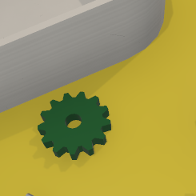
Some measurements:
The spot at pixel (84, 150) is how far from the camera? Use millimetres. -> 169 mm
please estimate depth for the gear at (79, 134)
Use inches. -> 6.7 in
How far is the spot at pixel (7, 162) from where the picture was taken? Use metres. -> 0.173 m
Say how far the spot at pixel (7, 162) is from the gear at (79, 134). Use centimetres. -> 4.8 cm
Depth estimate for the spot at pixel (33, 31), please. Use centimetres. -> 16.3 cm
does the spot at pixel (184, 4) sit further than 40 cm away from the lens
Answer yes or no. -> No
